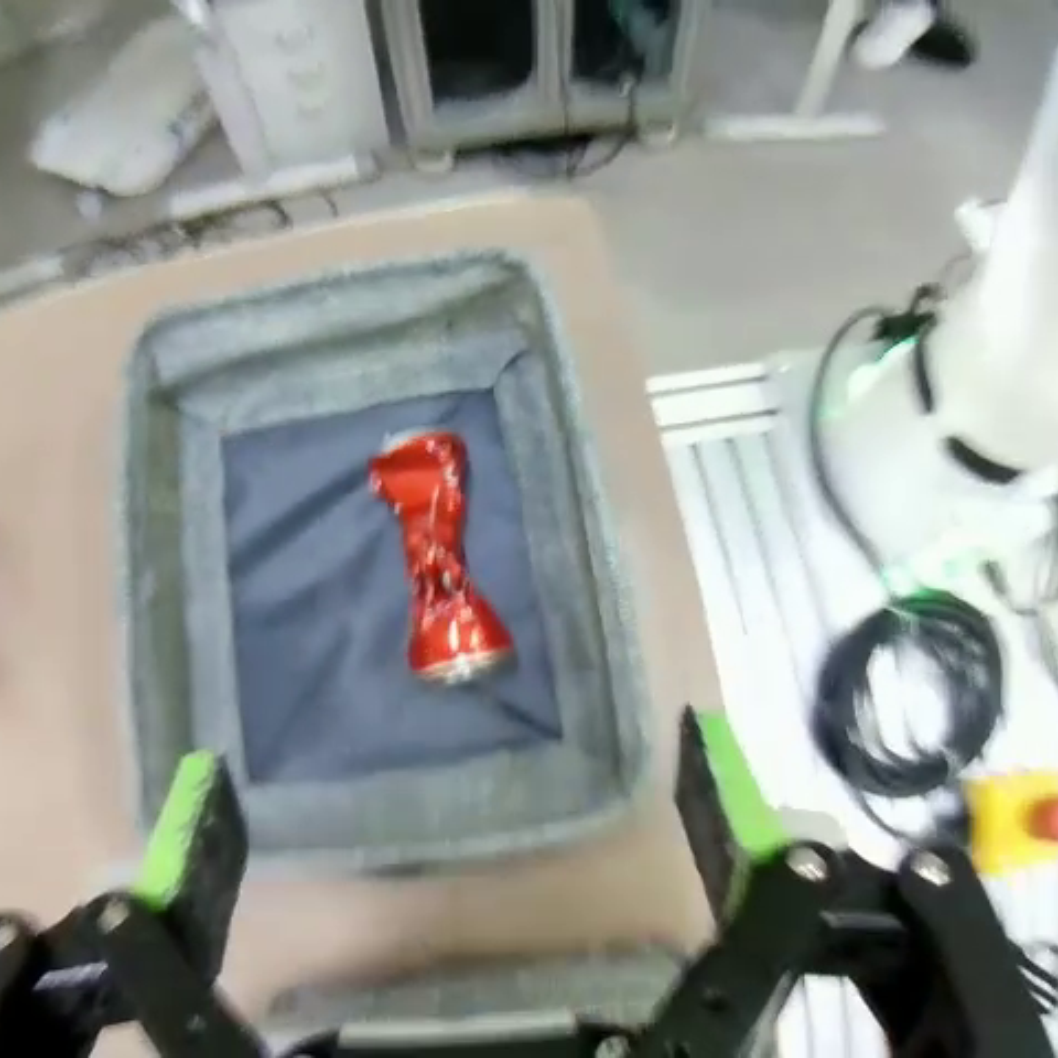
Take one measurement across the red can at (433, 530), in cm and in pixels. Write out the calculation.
True size ~ 12.1 cm
Endpoints: (412, 433), (466, 678)
Size in the image = sqrt((466 - 412)**2 + (678 - 433)**2) = 251 px
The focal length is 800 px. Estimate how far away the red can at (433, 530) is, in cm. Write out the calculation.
Depth = focal length * true size / size in the image = 800 * 12.1 / 251 = 38.6 cm
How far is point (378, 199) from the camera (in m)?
1.554
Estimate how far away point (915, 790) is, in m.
0.471
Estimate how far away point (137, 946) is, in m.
0.089
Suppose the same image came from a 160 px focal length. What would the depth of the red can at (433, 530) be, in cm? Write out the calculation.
Depth = focal length * true size / size in the image = 160 * 12.1 / 251 = 7.7 cm
